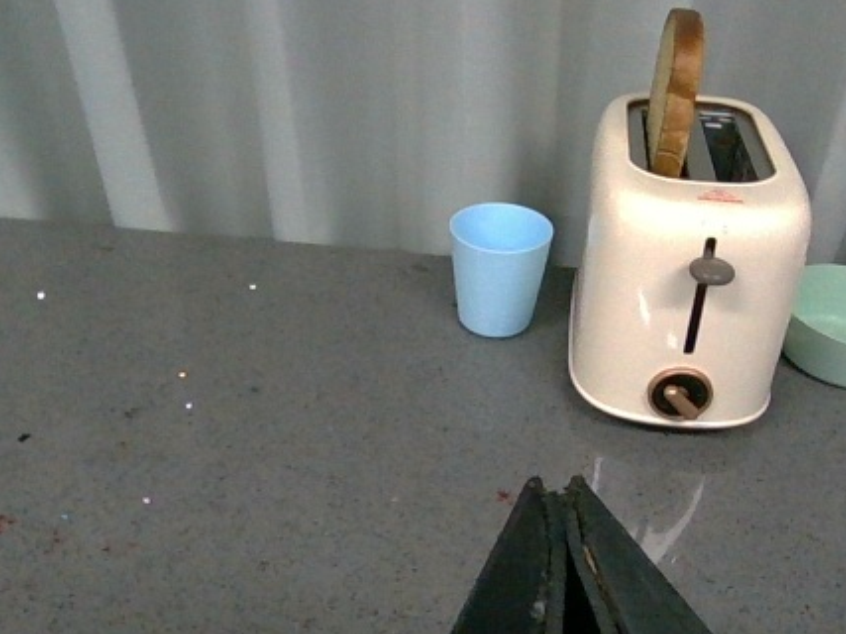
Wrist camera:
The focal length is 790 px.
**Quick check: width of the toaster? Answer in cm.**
12.5

